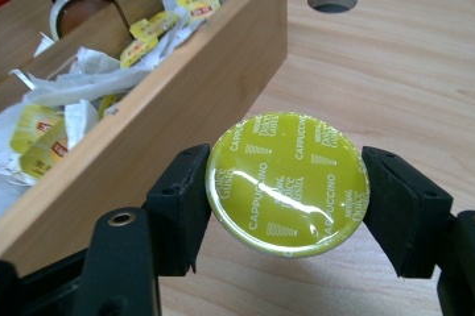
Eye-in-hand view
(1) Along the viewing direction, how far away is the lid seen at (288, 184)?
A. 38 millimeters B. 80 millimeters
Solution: B.
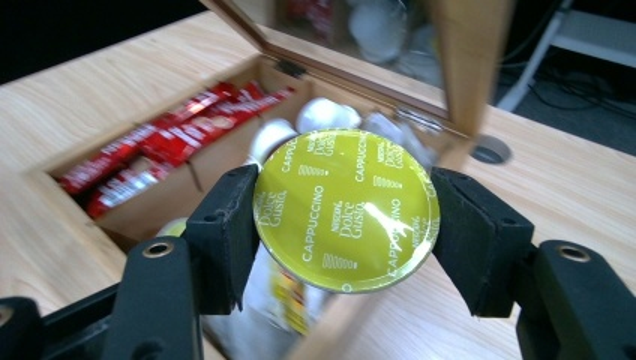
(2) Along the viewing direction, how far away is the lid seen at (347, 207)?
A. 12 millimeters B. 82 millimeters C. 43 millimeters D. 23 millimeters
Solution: B.
